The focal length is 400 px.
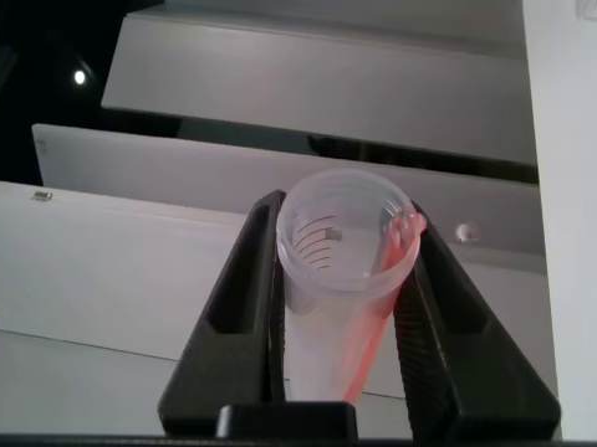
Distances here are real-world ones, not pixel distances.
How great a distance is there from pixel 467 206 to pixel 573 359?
0.854 metres

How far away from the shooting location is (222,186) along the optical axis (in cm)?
116.0

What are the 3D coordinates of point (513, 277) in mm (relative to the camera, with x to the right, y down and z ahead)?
(459, 116, 859)

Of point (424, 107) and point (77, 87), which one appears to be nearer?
point (424, 107)

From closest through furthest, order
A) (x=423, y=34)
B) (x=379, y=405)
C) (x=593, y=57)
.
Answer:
(x=593, y=57) → (x=379, y=405) → (x=423, y=34)

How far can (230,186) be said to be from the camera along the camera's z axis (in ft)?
3.796

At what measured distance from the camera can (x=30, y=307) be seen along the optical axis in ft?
3.486

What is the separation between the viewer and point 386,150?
156.3cm

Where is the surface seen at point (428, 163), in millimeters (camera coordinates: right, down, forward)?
(515, -239, 1595)

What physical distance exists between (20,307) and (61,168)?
1.348ft

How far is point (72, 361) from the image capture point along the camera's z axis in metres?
1.074

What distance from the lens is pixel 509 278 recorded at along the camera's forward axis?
2.826 feet

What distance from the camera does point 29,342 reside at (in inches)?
43.07

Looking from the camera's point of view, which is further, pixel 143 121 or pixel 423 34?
pixel 423 34

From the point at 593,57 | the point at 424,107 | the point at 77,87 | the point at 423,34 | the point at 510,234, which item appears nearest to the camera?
the point at 593,57

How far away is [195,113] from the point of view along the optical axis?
1.556 m

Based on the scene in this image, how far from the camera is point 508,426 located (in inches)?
2.63

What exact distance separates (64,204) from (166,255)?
0.873 feet

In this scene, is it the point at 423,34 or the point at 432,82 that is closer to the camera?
the point at 432,82

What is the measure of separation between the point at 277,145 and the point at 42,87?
2.275 m

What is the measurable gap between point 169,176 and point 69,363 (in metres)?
0.576

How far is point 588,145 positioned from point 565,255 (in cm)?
8.4

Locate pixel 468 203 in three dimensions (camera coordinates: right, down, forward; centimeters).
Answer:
(45.6, -5.5, 108.1)
